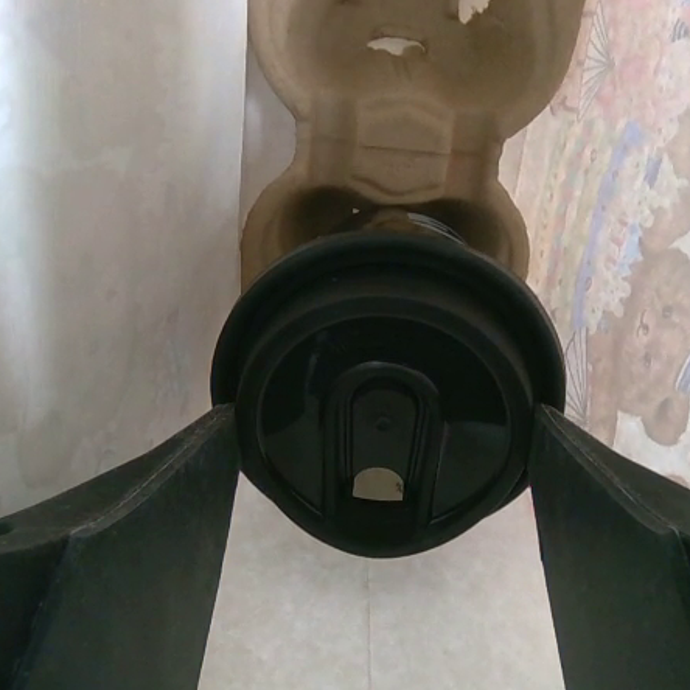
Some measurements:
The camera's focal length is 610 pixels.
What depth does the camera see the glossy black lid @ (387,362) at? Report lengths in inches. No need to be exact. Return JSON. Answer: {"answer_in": 5}
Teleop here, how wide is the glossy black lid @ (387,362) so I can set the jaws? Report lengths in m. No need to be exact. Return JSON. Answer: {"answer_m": 0.08}
